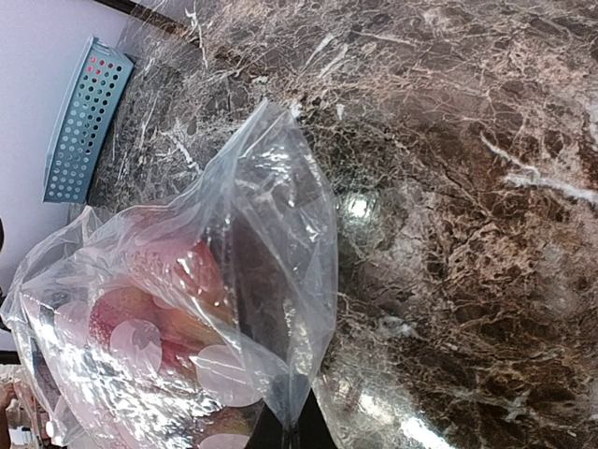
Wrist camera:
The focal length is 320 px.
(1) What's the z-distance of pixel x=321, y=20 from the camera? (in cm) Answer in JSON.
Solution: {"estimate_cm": 16.4}
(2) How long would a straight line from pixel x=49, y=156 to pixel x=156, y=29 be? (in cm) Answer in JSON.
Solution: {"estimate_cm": 37.8}
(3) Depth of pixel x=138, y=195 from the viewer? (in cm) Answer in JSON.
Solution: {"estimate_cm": 30.8}
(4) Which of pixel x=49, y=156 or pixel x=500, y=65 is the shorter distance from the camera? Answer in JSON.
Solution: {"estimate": "pixel x=500, y=65"}
